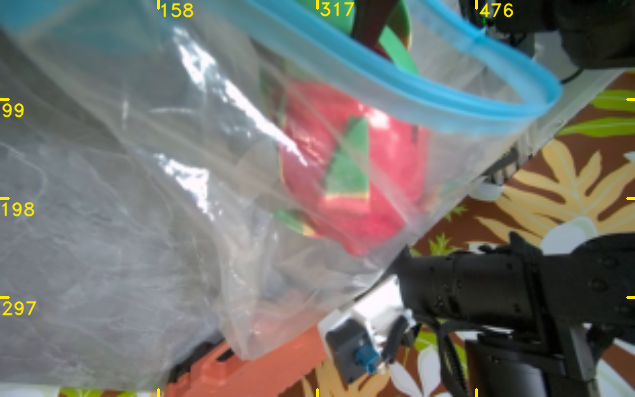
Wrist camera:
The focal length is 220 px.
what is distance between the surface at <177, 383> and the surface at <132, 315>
That's roughly 13.3 centimetres.

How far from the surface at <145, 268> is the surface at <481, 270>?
About 36.4 centimetres.

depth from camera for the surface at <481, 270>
Maybe 18.3 centimetres.

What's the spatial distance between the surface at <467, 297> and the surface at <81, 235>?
I'd say 38.1 centimetres.

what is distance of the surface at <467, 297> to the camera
18.5 centimetres, roughly.

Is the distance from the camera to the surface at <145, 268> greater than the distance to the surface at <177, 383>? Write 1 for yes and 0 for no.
0

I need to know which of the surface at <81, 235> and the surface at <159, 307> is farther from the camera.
It would be the surface at <159, 307>.

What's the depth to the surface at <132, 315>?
It's roughly 30.4 centimetres from the lens.

